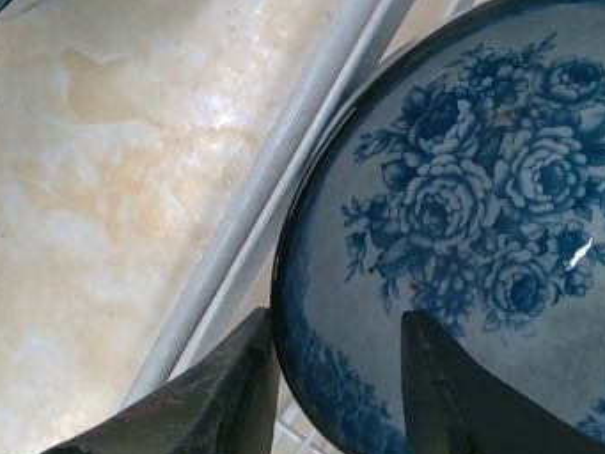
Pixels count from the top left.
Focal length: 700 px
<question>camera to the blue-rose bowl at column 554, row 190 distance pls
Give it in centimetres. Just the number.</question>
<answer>15.9</answer>
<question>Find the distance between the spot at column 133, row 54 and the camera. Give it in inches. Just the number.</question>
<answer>11.0</answer>
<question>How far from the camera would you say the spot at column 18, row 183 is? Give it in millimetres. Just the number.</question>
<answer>310</answer>
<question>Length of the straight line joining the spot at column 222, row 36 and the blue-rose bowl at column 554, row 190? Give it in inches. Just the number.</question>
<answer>5.9</answer>
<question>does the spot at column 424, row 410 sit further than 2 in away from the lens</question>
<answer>Yes.</answer>
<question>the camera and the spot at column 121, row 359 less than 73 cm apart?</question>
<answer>Yes.</answer>
